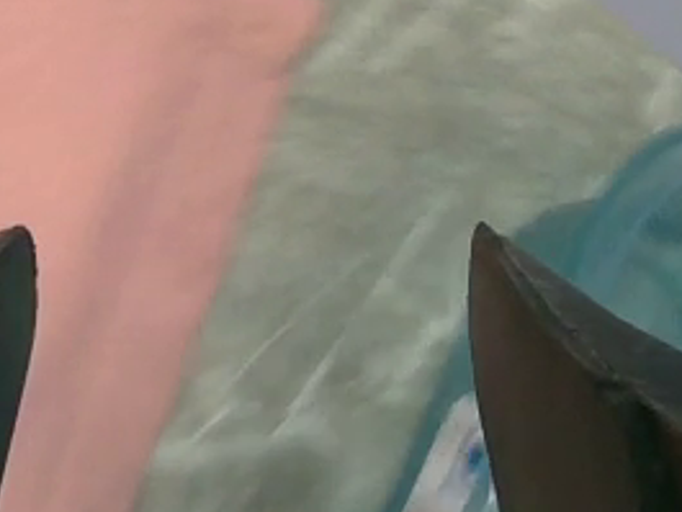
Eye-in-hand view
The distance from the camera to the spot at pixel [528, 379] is 0.114 metres.
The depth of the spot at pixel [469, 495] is 0.314 metres.
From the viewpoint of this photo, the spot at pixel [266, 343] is 0.344 metres away.
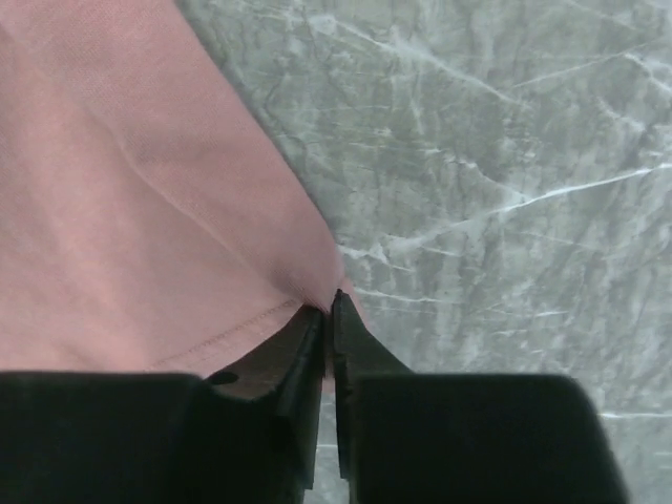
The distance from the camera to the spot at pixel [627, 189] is 0.165 metres.
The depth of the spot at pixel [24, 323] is 0.143 metres.
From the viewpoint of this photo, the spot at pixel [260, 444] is 0.055 metres away.
